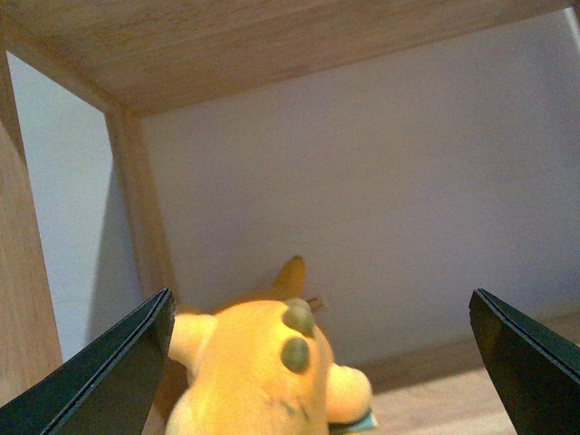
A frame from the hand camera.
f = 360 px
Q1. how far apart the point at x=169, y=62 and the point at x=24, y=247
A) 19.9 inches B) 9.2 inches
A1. B

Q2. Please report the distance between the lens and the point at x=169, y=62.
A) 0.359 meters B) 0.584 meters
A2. A

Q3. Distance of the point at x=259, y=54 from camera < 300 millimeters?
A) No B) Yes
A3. A

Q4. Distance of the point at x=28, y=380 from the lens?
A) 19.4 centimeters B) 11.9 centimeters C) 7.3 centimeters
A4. A

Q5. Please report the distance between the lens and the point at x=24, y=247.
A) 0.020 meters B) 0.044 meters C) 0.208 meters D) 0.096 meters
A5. C

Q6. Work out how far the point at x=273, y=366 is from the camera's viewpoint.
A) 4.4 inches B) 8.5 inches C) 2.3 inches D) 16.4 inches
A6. B

